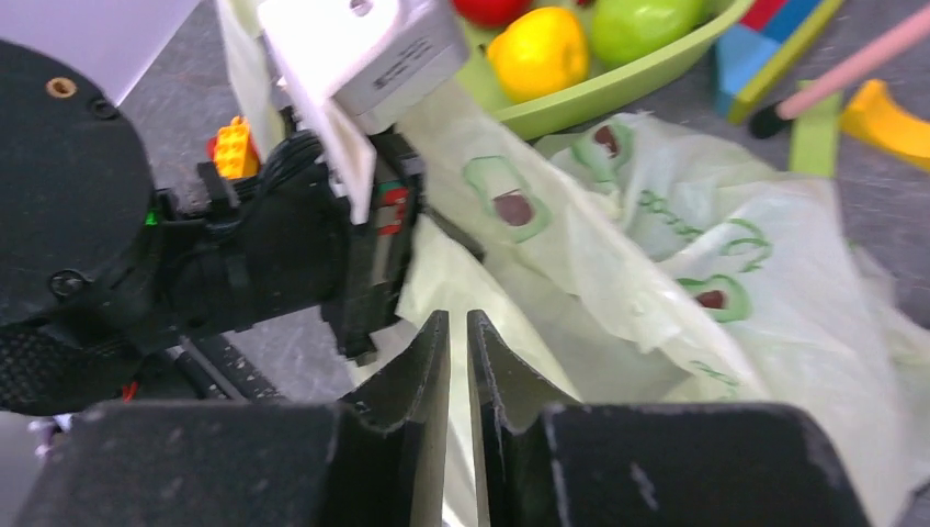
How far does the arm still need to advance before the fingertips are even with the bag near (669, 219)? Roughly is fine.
10 centimeters
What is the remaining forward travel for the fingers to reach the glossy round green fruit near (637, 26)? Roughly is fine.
24 centimeters
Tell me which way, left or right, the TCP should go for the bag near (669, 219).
Right
